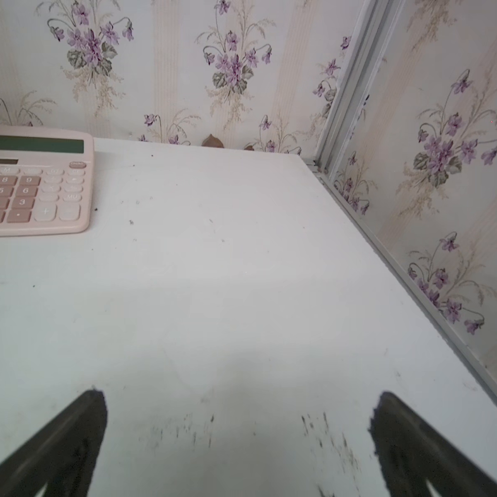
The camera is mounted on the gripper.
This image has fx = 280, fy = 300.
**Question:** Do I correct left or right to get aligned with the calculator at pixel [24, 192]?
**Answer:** Left, that's it.

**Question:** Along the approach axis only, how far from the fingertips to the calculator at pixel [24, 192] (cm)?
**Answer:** Roughly 21.8 cm.

